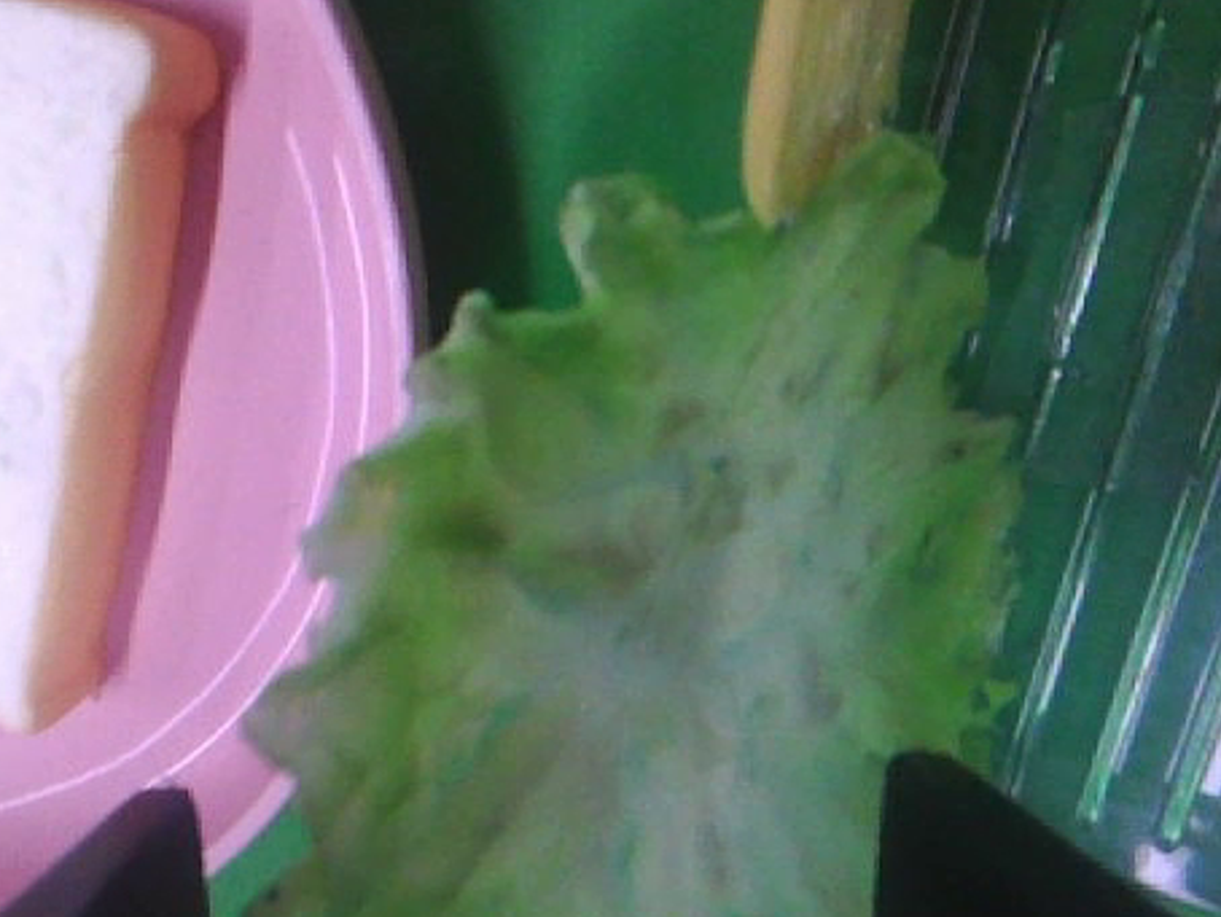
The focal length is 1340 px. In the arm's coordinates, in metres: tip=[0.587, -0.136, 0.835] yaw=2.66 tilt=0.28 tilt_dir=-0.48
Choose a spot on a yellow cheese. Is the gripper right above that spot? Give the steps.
Yellow cheese: at (826, 44)
Where the gripper would land: (559, 780)
Offset right in the image: about 0.018 m
Offset up in the image: about 0.069 m
Image right, in the arm's axes = (cos(yaw), sin(yaw)) = (cos(2.66), sin(2.66)) = (-0.886, 0.463)
Image up, in the arm's axes = (-sin(yaw), cos(yaw)) = (-0.463, -0.886)
Move = offset right * image right + offset up * image up = 0.018 * (-0.886, 0.463) + 0.069 * (-0.463, -0.886) = (-0.048, -0.053) m
Goal = tip + move = (0.587, -0.136) + (-0.048, -0.053) = (0.539, -0.189) m
Distance to move = sqrt((-0.048)^2 + (-0.053)^2) = 0.072 m
Lined up (within 0.02 m)? 0.072 >= 0.02, so no
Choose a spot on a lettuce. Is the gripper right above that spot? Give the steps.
Lettuce: at (652, 727)
Where the gripper would land: (559, 780)
Offset right in the image: about 0.007 m
Offset up in the image: about 0.001 m
Image right, in the arm's axes = (cos(yaw), sin(yaw)) = (cos(2.66), sin(2.66)) = (-0.886, 0.463)
Image up, in the arm's axes = (-sin(yaw), cos(yaw)) = (-0.463, -0.886)
Move = offset right * image right + offset up * image up = 0.007 * (-0.886, 0.463) + 0.001 * (-0.463, -0.886) = (-0.007, 0.002) m
Goal = tip + move = (0.587, -0.136) + (-0.007, 0.002) = (0.580, -0.134) m
Distance to move = sqrt((-0.007)^2 + 0.002^2) = 0.007 m
Lined up (within 0.02 m)? 0.007 < 0.02, so yes
